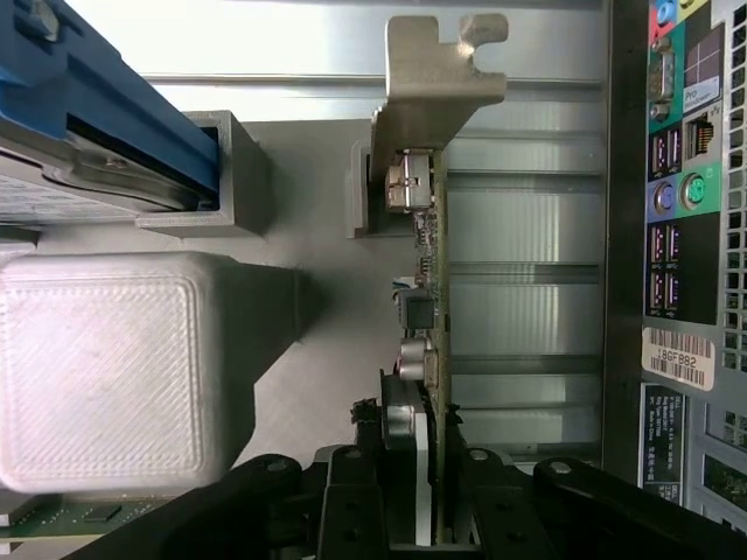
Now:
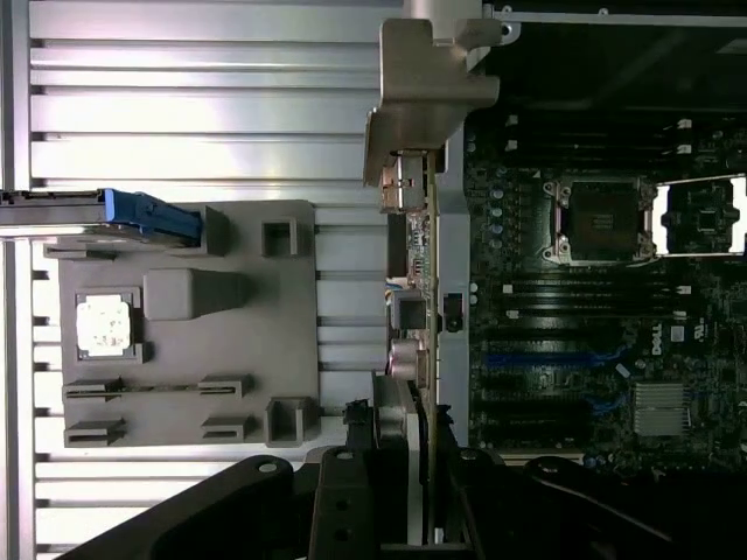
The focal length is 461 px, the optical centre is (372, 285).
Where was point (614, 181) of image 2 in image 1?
out of view
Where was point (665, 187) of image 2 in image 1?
out of view
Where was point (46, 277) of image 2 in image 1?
out of view
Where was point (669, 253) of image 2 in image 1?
out of view
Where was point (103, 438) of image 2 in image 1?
out of view
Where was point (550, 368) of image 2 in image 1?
out of view
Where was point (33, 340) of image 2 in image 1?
out of view
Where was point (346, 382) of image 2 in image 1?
hidden
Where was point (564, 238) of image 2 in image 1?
out of view
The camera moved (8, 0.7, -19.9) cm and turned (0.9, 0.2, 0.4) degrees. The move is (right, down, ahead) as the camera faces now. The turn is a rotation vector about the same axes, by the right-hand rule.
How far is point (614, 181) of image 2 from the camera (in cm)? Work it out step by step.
Match in image 1: out of view, so can't triangulate
Estimated depth ≈ 38.3 cm
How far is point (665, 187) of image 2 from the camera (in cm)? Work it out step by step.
Match in image 1: out of view, so can't triangulate
Estimated depth ≈ 37.2 cm
